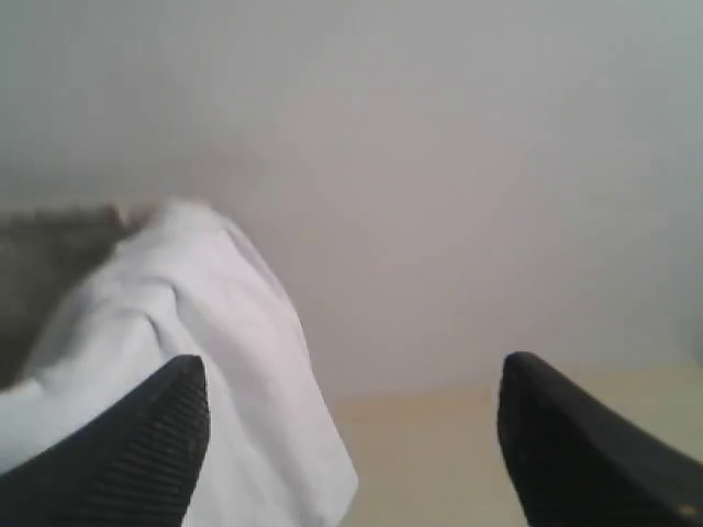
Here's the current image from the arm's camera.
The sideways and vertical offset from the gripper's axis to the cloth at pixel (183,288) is 0.083 m left and 0.048 m down.
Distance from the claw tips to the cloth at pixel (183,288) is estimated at 0.181 m.
